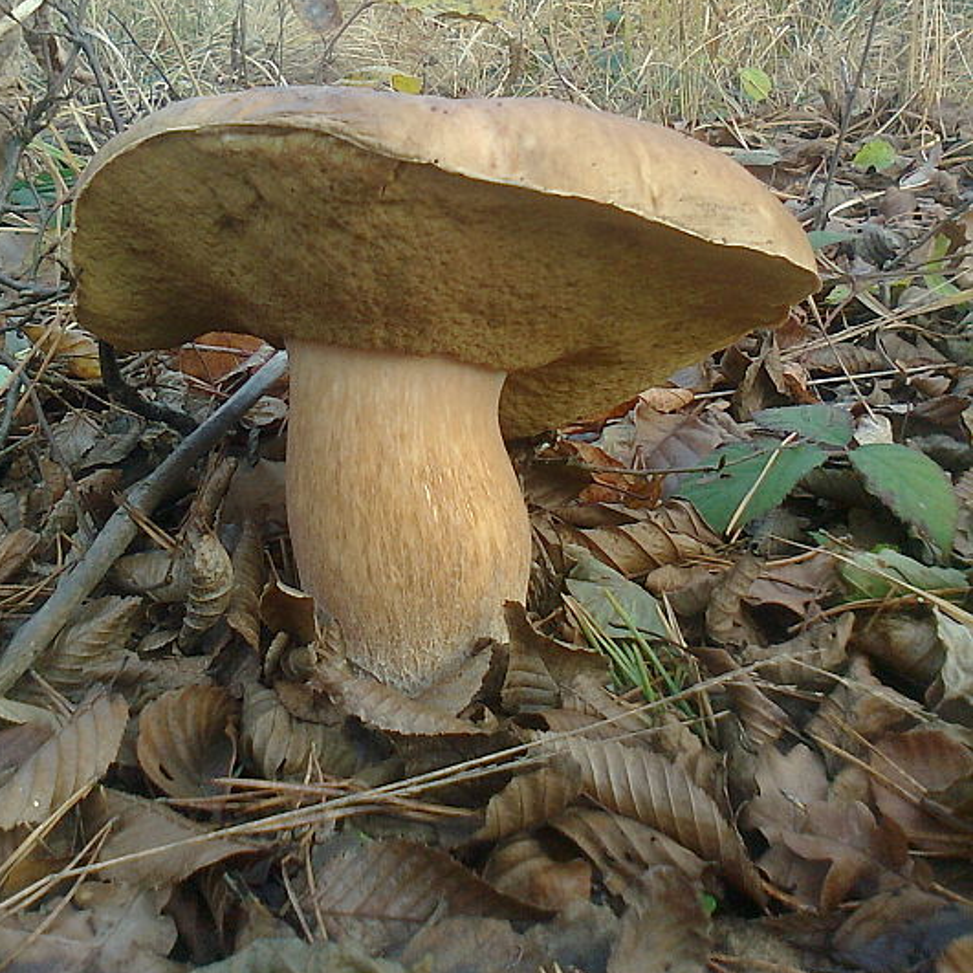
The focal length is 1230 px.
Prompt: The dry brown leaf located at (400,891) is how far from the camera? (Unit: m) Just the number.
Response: 0.244

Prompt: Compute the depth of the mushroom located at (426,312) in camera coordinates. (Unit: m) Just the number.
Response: 0.289

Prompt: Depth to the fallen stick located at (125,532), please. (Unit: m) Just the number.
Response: 0.342

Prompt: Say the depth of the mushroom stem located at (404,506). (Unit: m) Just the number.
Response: 0.311

